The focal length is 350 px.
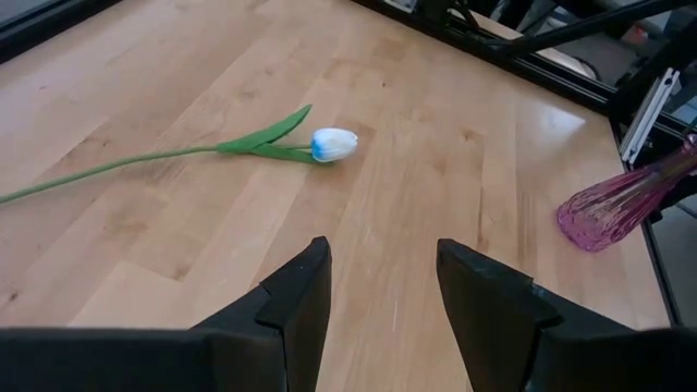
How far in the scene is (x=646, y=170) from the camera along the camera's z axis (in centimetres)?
34.9

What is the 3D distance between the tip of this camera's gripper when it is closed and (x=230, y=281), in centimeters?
19.9

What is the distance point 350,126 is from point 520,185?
22.8 centimetres

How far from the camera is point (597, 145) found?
0.56 metres

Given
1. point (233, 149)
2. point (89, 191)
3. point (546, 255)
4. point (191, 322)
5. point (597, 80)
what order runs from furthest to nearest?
point (597, 80) > point (546, 255) > point (233, 149) > point (89, 191) > point (191, 322)

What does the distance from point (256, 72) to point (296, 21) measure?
14.6 cm

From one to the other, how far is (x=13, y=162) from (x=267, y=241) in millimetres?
208

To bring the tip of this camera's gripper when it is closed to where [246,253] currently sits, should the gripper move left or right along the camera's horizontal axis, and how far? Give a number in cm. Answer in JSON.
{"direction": "left", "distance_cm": 9.7}

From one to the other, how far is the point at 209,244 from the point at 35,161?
0.511 feet

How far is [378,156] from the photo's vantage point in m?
0.40

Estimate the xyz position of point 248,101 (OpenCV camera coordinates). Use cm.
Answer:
(-11.4, -11.0, 39.2)

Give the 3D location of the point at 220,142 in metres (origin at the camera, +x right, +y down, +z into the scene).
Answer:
(-0.130, -0.058, 0.349)

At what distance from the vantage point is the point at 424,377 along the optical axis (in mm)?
275

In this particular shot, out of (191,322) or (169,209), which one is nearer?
(191,322)

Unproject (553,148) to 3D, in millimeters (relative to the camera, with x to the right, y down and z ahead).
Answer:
(300, -77, 520)

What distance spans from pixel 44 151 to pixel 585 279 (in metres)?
0.54

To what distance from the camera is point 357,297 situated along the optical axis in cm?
29.7

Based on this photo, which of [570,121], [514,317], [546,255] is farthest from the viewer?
[570,121]

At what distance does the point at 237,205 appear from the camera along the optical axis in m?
0.31

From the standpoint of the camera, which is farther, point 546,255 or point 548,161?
point 548,161

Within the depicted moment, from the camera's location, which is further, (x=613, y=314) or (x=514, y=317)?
(x=613, y=314)

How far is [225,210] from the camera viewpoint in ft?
1.01

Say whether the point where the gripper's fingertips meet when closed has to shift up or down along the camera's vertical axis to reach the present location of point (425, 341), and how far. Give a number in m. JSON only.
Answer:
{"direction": "down", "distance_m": 0.098}

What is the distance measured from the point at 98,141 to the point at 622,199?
515mm

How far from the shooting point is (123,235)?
269 millimetres

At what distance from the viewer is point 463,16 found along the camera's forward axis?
0.62 metres

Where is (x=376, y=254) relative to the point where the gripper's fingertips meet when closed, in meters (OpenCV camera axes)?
(0.013, 0.031, 0.217)
